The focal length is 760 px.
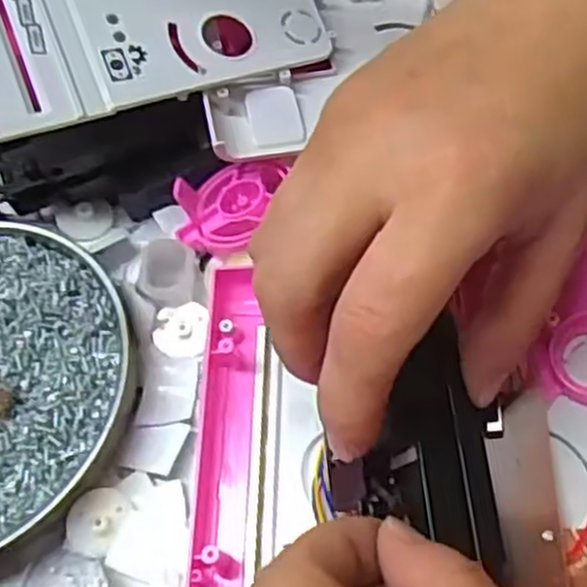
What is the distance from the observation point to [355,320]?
0.573 feet

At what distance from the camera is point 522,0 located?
0.20 metres

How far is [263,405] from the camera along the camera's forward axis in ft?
0.89

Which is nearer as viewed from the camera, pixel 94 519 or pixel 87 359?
pixel 94 519

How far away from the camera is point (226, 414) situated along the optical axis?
10.69 inches

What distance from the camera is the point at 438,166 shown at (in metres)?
0.17

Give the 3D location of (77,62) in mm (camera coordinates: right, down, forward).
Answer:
(-81, -89, 306)

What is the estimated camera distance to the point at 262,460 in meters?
0.26

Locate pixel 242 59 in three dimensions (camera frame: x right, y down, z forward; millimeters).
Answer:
(-20, -97, 323)

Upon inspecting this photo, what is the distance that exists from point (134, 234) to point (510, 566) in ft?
0.70

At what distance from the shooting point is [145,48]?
31.4 centimetres

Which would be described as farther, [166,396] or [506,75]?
[166,396]

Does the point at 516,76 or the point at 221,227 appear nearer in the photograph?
the point at 516,76

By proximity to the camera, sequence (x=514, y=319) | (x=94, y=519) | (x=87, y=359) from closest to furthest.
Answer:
(x=514, y=319), (x=94, y=519), (x=87, y=359)

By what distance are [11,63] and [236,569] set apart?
0.20m

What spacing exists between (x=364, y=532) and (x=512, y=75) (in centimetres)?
12.0

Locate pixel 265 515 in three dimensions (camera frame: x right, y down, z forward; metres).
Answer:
(-0.008, 0.072, 0.255)

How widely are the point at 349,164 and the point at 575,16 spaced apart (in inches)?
2.87

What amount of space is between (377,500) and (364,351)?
6.0 centimetres

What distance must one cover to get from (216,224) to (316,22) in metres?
0.10

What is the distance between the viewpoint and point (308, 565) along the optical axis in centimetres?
17.0

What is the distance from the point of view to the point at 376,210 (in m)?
0.18

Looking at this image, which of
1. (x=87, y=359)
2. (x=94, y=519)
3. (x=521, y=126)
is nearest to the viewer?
(x=521, y=126)
